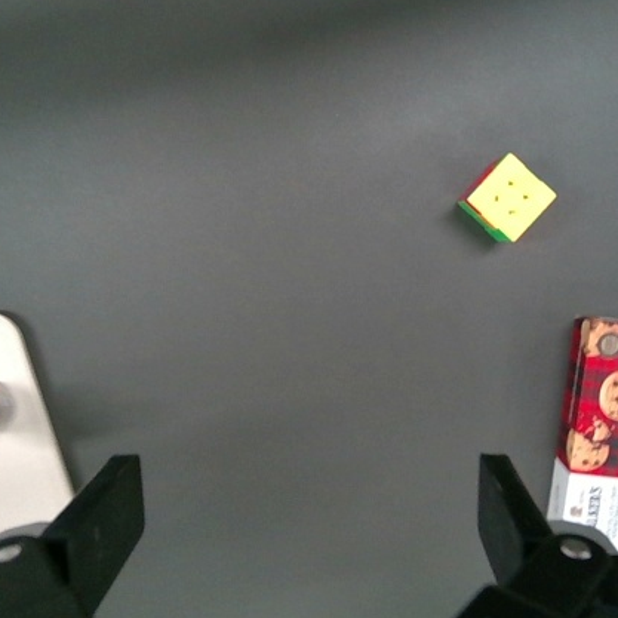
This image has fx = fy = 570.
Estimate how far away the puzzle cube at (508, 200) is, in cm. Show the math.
Real size ≈ 6.0 cm
Opposite edges: (482, 176), (532, 222)
Apparent size = √((532 − 482)² + (222 − 176)²) = 68 px
Distance from the camera = focal length × real size / apparent size = 570 × 6.0 / 68 = 50.3 cm
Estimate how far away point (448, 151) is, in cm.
55.1
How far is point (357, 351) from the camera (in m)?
0.568
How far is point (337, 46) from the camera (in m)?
0.545
